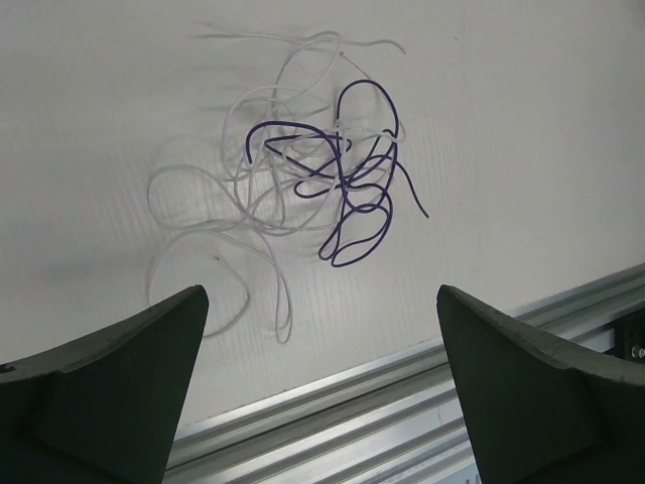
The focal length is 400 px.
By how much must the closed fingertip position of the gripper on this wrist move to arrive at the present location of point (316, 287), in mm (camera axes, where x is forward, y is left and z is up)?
(123, 4, -10)

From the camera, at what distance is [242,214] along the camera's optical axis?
245mm

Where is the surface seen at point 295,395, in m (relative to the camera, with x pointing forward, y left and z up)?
(0.279, 0.021, -0.104)

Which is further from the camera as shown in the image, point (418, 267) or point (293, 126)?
point (418, 267)

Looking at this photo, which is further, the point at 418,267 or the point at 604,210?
the point at 604,210

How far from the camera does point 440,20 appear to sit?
280 millimetres

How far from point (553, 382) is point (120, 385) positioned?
3.55 inches

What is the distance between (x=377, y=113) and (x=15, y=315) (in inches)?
9.69

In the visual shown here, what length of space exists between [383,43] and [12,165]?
230 mm

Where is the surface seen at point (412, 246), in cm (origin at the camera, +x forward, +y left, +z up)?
(29.7, -6.6, 0.1)

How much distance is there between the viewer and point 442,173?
0.30 meters

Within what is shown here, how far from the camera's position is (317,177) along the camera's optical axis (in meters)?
0.26

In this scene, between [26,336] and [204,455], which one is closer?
[26,336]

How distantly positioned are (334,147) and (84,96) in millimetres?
145

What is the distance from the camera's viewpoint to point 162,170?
0.739 feet

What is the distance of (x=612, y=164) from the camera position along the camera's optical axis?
369 mm

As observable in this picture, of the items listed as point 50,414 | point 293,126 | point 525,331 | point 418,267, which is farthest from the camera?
point 418,267

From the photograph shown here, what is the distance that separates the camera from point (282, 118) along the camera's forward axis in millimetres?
247

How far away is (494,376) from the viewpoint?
0.327ft

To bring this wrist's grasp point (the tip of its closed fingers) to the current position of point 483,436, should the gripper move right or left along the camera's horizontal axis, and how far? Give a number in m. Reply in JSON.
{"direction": "right", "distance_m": 0.045}

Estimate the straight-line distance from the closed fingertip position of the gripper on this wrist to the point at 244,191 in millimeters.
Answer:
118

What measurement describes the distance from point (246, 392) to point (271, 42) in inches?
8.79

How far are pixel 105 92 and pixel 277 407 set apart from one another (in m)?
0.22

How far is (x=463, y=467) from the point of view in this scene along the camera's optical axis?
0.35 meters

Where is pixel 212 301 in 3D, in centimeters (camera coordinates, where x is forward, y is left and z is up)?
(24.7, 7.0, -3.3)

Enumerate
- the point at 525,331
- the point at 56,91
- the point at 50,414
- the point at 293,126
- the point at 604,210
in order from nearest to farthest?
the point at 50,414
the point at 525,331
the point at 56,91
the point at 293,126
the point at 604,210

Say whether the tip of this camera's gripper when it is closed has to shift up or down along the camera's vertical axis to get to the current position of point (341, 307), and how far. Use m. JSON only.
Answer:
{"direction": "down", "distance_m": 0.024}
